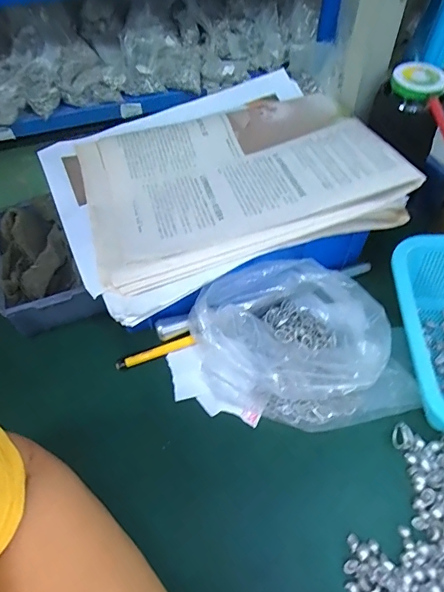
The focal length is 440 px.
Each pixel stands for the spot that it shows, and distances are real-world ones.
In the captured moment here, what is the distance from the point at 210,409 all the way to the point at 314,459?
10.0cm

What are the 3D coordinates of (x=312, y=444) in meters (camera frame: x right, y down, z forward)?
(0.079, 0.129, 0.380)

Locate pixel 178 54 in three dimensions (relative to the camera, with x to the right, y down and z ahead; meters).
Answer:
(-0.169, -0.952, 1.715)

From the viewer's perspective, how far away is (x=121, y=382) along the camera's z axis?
41.1 cm

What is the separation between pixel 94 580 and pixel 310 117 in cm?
43.4

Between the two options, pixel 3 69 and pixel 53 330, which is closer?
pixel 53 330

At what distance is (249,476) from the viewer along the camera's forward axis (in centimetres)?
37.0

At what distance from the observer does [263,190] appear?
15.71 inches

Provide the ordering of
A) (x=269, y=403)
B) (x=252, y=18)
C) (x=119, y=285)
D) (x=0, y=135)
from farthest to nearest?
(x=0, y=135), (x=252, y=18), (x=269, y=403), (x=119, y=285)

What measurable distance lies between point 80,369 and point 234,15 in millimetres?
1744

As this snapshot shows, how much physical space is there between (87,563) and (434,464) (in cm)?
27.7

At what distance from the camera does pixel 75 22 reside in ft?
4.97

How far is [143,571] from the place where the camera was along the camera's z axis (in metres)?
0.27

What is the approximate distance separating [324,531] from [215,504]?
89 millimetres

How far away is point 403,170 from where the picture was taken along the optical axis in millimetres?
378

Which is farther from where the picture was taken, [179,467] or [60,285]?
[60,285]

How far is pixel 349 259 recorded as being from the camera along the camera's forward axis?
0.48 meters

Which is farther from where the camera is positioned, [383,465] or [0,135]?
[0,135]

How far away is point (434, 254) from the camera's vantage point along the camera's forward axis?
1.394 ft

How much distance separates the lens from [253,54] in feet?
5.71

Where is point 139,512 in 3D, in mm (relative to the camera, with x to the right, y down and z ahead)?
(-67, 176, 355)

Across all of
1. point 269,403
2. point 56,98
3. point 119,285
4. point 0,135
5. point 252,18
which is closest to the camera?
point 119,285

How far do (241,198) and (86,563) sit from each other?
29.6 cm
